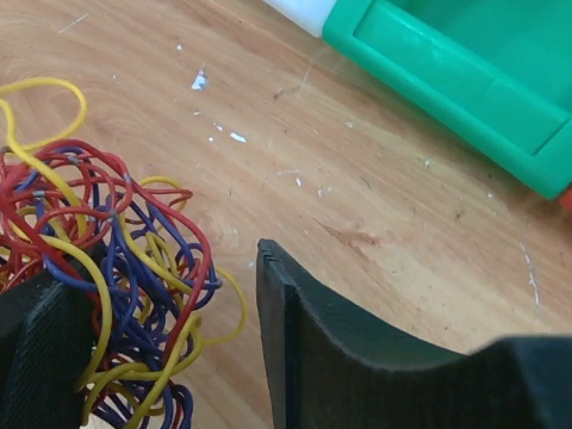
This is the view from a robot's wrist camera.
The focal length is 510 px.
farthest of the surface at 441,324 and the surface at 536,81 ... The surface at 536,81
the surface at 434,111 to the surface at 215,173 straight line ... 10 cm
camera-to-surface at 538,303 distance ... 22 cm
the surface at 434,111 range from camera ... 22 cm
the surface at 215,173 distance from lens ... 24 cm
